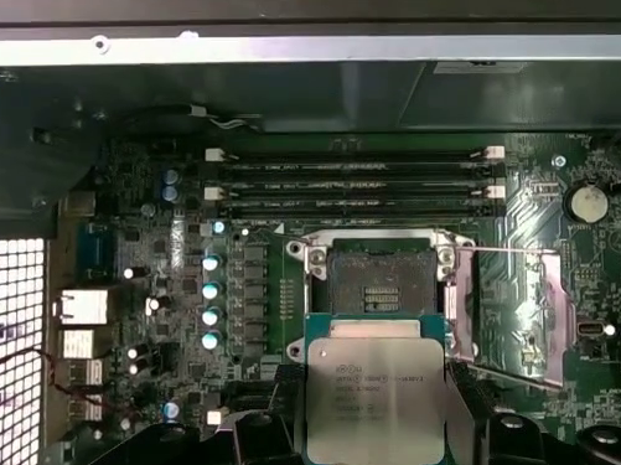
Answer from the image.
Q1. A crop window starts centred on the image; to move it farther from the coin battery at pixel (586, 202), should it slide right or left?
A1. left

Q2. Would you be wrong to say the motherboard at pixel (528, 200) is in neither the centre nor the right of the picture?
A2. yes

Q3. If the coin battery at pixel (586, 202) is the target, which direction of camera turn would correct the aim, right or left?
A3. right

